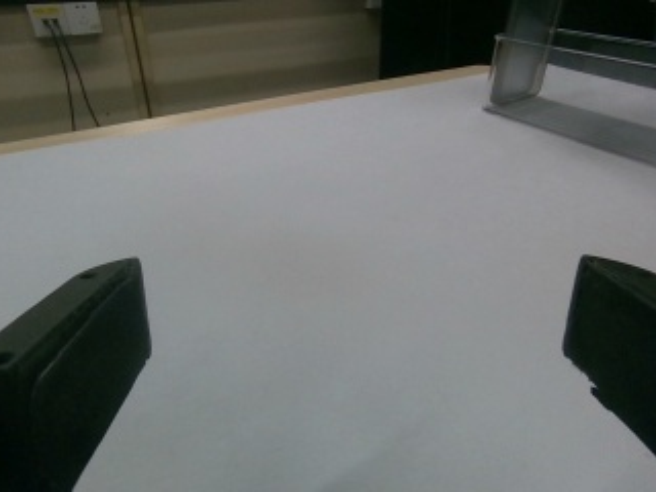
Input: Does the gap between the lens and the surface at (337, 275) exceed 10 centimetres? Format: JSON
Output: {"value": true}
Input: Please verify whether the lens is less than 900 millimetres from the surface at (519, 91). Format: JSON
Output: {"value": true}
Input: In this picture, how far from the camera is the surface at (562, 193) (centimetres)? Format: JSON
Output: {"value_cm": 32.8}
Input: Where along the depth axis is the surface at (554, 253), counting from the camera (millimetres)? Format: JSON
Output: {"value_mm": 266}
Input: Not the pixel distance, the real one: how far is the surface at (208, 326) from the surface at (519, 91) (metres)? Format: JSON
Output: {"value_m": 0.443}
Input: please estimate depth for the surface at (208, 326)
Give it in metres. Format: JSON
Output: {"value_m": 0.208}
